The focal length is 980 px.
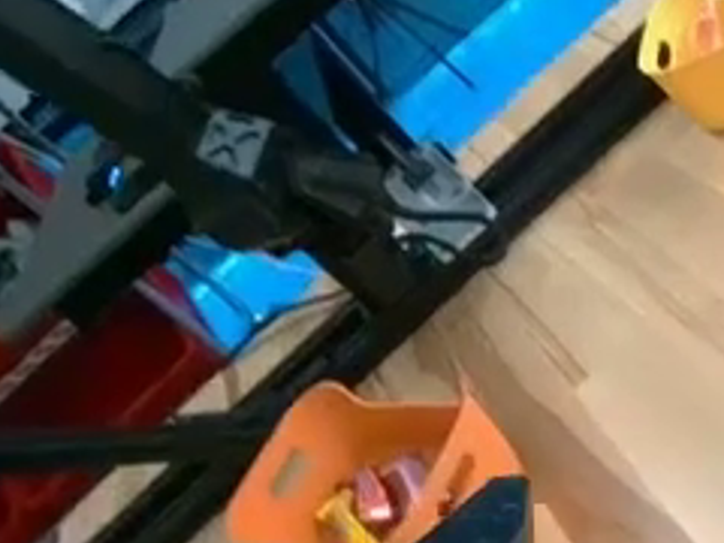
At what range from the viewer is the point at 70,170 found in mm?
1516

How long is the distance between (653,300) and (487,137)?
0.332m

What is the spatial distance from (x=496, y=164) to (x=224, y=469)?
0.280 metres

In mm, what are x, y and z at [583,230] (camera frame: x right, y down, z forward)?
(138, -26, 600)

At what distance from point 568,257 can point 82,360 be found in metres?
1.958

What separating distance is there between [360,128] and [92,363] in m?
1.153

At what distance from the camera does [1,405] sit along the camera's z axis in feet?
7.626

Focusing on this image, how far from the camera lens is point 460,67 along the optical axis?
3.490 m

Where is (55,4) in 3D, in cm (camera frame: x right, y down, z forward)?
(-15.3, -13.7, 56.9)

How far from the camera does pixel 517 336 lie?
574mm

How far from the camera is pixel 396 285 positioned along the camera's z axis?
0.665 meters

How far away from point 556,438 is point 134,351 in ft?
6.678

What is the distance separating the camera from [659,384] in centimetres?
45.7

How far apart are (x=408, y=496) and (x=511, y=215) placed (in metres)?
0.219

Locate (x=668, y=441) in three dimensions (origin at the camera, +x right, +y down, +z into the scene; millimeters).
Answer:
(138, 77, 425)

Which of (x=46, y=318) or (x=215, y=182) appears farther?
(x=46, y=318)

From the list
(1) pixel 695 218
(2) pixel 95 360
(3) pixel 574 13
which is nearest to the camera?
(1) pixel 695 218

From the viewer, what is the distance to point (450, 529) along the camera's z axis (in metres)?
0.088

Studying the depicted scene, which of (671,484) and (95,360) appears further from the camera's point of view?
(95,360)

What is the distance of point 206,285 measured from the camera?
2570 mm

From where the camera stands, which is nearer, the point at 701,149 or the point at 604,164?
the point at 701,149

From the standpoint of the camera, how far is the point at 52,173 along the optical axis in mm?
2392

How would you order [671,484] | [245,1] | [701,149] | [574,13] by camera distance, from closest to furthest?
[671,484] < [701,149] < [245,1] < [574,13]
